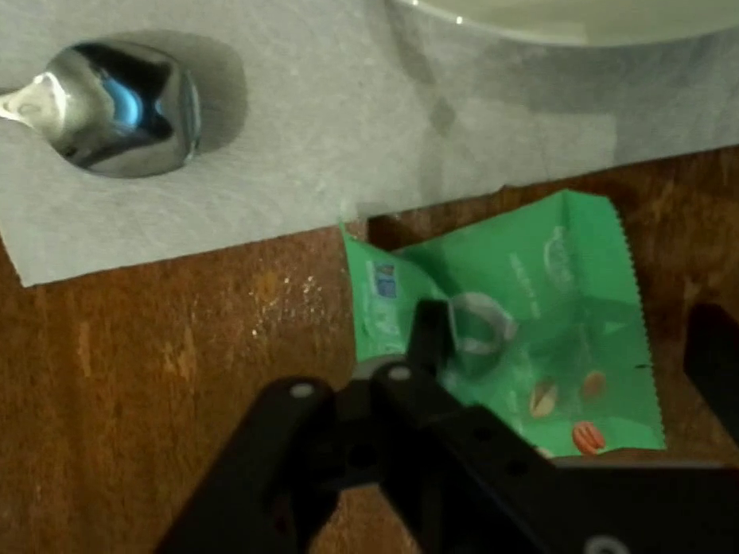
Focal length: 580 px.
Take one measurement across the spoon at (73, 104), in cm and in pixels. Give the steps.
Real size ≈ 3.5 cm
Edges: (63, 158), (86, 41)
Apparent size = √((86 - 63)² + (158 - 41)²) = 119 px
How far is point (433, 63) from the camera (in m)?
0.167
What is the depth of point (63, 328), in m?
0.197
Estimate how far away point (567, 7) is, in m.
0.144
